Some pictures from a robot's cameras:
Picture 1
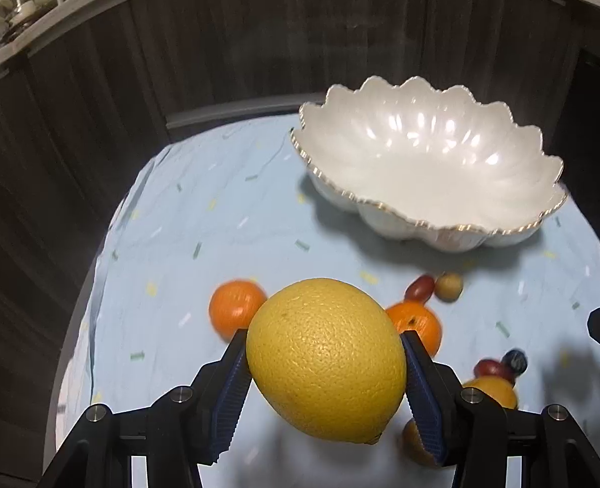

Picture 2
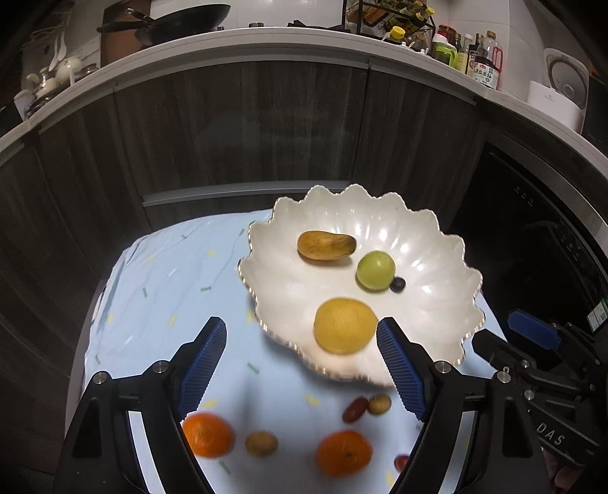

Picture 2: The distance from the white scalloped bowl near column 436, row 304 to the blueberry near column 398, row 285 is 5.9 centimeters.
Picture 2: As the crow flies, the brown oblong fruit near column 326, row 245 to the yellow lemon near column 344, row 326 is 11.5 centimeters.
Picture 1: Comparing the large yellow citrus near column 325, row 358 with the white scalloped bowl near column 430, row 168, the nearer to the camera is the large yellow citrus.
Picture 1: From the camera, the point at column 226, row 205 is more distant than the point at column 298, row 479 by 16.7 centimeters.
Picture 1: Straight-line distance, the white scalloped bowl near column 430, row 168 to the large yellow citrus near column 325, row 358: 31.0 centimeters.
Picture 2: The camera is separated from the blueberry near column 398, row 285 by 27.7 centimeters.
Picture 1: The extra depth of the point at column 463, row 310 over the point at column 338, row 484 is 6.9 centimeters.
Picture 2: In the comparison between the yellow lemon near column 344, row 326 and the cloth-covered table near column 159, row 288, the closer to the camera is the yellow lemon.
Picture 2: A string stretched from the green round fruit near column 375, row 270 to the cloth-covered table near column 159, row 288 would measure 27.2 centimeters.
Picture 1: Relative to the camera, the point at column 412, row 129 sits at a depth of 36.3 centimeters.
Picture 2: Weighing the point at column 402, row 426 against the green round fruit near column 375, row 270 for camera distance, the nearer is the point at column 402, row 426.
